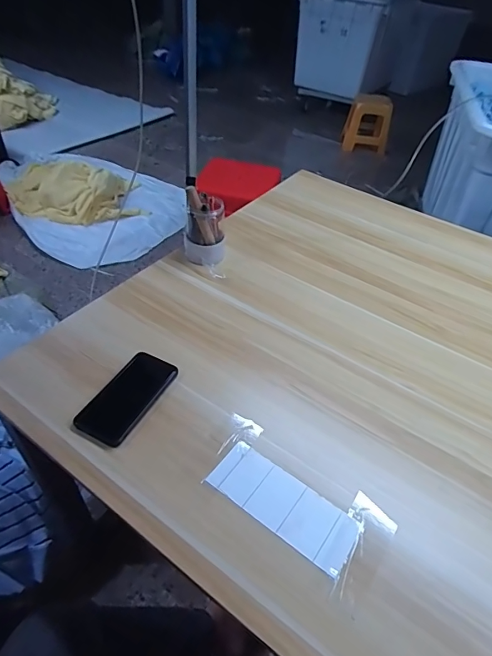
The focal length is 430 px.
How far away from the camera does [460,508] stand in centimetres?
53.6

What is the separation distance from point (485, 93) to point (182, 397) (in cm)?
193.8

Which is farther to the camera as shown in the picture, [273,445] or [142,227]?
[142,227]

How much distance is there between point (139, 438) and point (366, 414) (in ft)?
1.084

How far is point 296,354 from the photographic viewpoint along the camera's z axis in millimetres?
697

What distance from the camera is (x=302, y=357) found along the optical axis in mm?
694

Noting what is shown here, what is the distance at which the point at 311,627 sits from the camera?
0.449 metres

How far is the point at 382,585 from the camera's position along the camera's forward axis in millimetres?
468

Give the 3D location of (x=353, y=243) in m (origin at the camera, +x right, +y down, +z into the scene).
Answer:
(0.247, -0.194, 0.982)

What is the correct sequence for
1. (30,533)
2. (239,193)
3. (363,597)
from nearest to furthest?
(363,597)
(30,533)
(239,193)

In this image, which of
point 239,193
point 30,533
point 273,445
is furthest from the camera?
point 239,193

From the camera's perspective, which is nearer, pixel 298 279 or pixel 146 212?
pixel 298 279

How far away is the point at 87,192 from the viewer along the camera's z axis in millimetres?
2091

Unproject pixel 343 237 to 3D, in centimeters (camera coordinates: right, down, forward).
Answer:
(22.5, -21.0, 99.5)

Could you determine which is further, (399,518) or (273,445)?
(273,445)

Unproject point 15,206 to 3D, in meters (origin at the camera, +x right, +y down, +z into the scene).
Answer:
(-1.142, -0.601, 2.110)

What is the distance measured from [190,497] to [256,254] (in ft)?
1.682

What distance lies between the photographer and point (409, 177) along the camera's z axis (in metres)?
2.591

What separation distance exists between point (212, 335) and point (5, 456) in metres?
0.662

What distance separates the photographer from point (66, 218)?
2.069 metres

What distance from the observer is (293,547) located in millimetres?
495

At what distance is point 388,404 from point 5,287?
1.642 m

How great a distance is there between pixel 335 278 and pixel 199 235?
0.948ft
